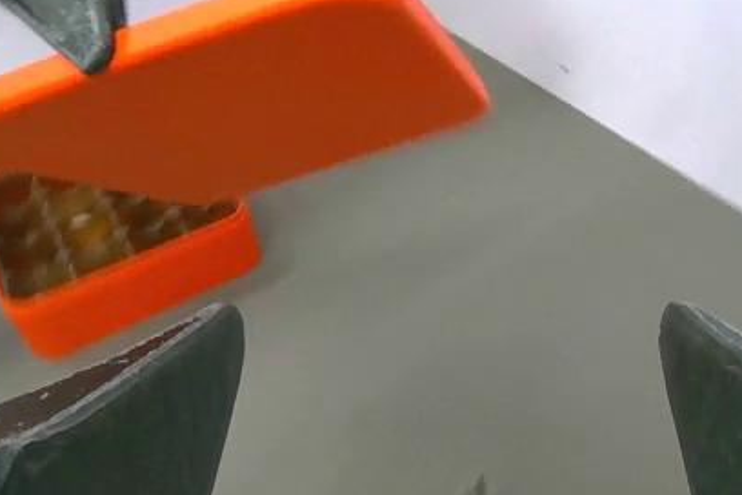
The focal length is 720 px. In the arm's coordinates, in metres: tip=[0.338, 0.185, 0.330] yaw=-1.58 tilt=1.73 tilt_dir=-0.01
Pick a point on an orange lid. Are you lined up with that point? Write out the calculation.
Orange lid: pixel (310, 70)
Spot straight below the gripper: below the picture
Offset right in the picture ≈ -0.050 m
Offset up in the picture ≈ 0.125 m
Picture right, in the arm's axes = (cos(yaw), sin(yaw)) = (cos(-1.58), sin(-1.58)) = (-0.009, -1.000)
Picture up, in the arm's axes = (-sin(yaw), cos(yaw)) = (1.000, -0.009)
Move = offset right * picture right + offset up * picture up = -0.050 * (-0.009, -1.000) + 0.125 * (1.000, -0.009) = (0.125, 0.049) m
New position = tip + move = (0.338, 0.185) + (0.125, 0.049) = (0.463, 0.234) m
Distance to move = sqrt(0.125^2 + 0.049^2) = 0.134 m
Lined up (within 0.02 m)? 0.134 >= 0.02, so no
